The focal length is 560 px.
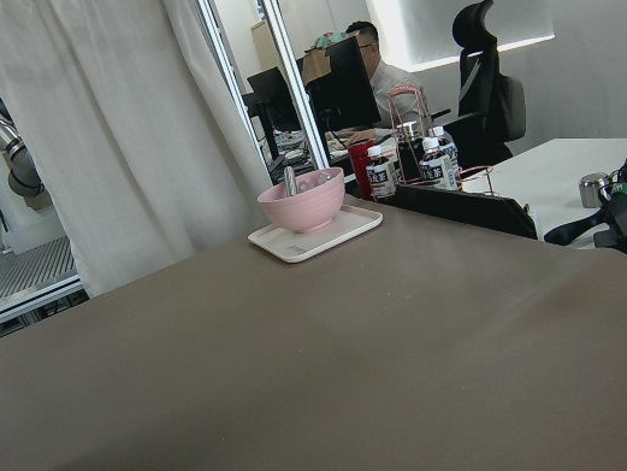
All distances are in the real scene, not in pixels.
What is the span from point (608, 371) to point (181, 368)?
1.745 feet

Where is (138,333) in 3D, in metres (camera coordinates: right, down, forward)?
(-0.306, 0.171, 0.962)

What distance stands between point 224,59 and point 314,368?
1.482 meters

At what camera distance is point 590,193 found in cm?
108.8

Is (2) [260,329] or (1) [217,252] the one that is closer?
(2) [260,329]

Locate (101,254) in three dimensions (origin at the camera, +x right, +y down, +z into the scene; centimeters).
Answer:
(-70.1, 6.4, 181.6)

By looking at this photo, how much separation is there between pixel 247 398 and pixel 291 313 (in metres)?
0.204

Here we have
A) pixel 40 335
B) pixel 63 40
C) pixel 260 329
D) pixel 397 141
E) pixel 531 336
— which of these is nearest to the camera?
pixel 531 336

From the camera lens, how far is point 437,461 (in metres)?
0.455

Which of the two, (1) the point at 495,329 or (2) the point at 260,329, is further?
(2) the point at 260,329

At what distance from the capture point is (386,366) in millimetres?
612

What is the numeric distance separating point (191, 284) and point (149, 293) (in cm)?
11.1

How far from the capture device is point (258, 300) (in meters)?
0.926

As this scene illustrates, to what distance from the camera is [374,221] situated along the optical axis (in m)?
1.085

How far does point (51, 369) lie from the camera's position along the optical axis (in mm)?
936

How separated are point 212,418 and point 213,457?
0.239 feet

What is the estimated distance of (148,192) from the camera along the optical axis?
5.998 ft

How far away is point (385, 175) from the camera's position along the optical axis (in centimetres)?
126.0

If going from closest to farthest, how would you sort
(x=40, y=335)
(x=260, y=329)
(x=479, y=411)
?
(x=479, y=411) → (x=260, y=329) → (x=40, y=335)

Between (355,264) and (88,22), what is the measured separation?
132.9 centimetres

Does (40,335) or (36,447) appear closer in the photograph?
(36,447)

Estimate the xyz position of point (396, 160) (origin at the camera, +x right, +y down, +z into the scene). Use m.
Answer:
(0.188, -0.169, 1.278)

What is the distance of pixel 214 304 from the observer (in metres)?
0.974
